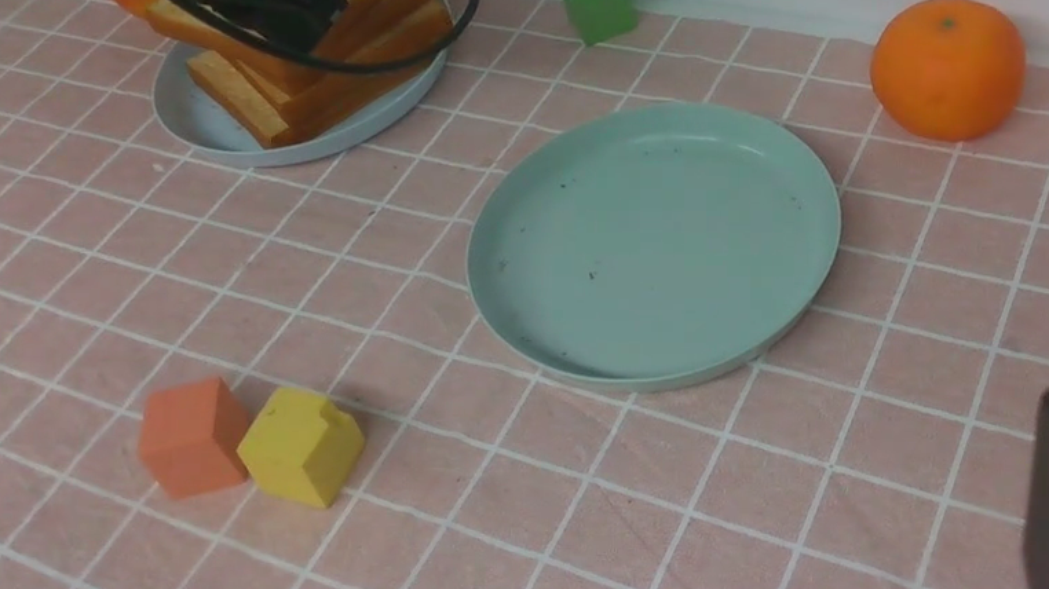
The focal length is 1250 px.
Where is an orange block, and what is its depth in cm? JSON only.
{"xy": [193, 419], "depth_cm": 55.6}
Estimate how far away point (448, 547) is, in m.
0.527
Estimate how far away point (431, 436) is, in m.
0.571
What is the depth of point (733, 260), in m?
0.613
